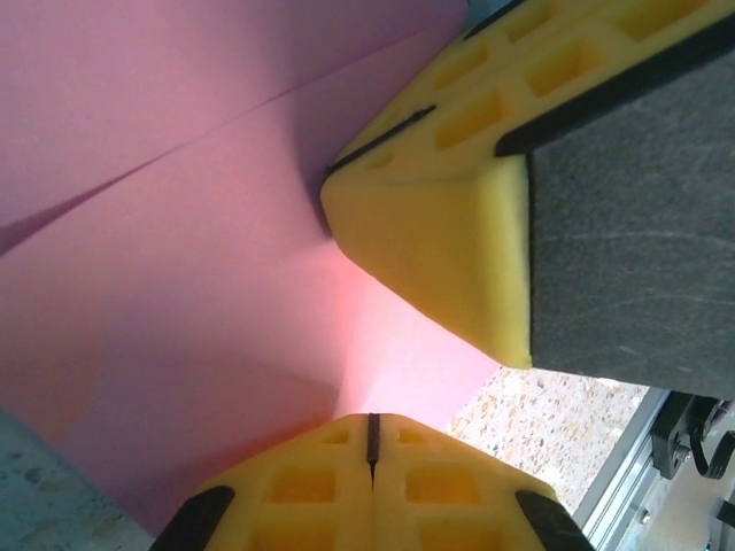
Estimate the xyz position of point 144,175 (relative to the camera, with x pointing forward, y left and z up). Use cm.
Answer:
(6.1, 3.1, 1.4)

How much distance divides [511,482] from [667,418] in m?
0.27

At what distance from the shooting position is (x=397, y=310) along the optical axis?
0.331ft

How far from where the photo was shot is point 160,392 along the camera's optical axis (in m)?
0.07

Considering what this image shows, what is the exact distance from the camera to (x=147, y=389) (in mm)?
70

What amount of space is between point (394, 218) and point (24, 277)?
0.158ft

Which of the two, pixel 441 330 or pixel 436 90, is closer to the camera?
pixel 436 90

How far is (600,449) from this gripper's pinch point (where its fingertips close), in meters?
0.18

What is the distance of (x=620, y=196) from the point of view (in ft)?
0.15

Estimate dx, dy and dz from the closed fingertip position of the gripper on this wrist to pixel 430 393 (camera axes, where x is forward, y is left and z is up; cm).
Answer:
(2.4, -1.5, 0.3)

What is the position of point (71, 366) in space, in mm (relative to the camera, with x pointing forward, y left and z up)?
(62, 41, -13)

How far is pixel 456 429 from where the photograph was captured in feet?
0.43

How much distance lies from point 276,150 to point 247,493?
5.2 centimetres

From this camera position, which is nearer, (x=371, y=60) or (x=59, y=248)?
(x=59, y=248)

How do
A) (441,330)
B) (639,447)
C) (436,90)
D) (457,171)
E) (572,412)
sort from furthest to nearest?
1. (639,447)
2. (572,412)
3. (441,330)
4. (436,90)
5. (457,171)

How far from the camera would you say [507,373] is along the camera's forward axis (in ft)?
0.46

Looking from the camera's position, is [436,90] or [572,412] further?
[572,412]

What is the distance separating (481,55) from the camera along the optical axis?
0.07 meters

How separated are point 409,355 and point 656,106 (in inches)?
3.05

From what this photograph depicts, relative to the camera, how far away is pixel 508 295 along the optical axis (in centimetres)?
5.7

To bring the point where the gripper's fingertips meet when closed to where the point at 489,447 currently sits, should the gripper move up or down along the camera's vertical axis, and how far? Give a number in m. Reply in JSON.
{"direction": "down", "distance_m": 0.022}

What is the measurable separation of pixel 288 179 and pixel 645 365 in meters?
0.06

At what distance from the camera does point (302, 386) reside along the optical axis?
89 millimetres

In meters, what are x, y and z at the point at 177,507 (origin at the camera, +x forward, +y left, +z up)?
(0.078, 0.034, -0.041)

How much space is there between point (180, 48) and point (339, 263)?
0.04 meters

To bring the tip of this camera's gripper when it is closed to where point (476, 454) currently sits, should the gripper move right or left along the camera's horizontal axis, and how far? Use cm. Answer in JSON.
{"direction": "right", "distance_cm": 1.6}

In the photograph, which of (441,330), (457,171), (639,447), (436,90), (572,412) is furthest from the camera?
(639,447)
